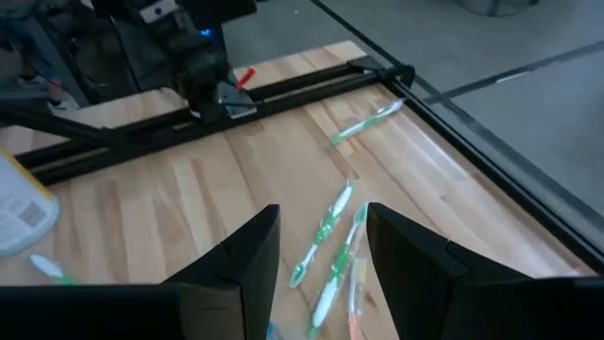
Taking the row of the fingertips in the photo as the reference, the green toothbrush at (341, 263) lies below it.
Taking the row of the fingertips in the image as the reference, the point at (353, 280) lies below it.
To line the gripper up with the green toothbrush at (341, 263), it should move 4.1 centimeters to the right and 19.5 centimeters down.
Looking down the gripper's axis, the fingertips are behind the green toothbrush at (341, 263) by 22.7 centimeters.
